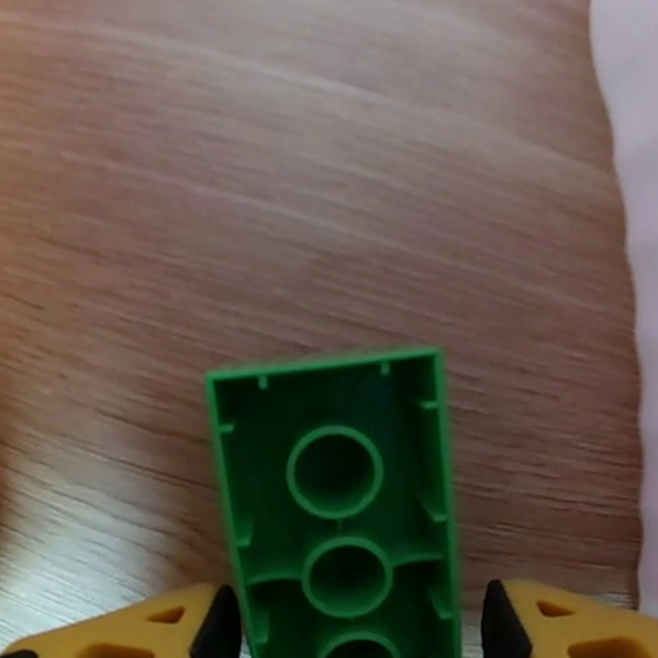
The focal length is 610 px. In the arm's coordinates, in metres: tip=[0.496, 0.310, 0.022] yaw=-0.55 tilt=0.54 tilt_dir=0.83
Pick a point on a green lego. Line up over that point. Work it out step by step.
Green lego: pixel (331, 448)
Where the gripper would land: (365, 611)
Offset right in the picture ≈ -0.006 m
Offset up in the picture ≈ 0.029 m
Picture right, in the arm's axes = (cos(yaw), sin(yaw)) = (cos(-0.55), sin(-0.55)) = (0.853, -0.523)
Picture up, in the arm's axes = (-sin(yaw), cos(yaw)) = (0.523, 0.853)
Move = offset right · picture right + offset up · picture up = -0.006 · (0.853, -0.523) + 0.029 · (0.523, 0.853) = (0.010, 0.028) m
New position = tip + move = (0.496, 0.310) + (0.010, 0.028) = (0.506, 0.338) m
Length of the move = √(0.010² + 0.028²) = 0.030 m
Lined up to begin with (within 0.02 m)? 0.030 ≥ 0.02, so no
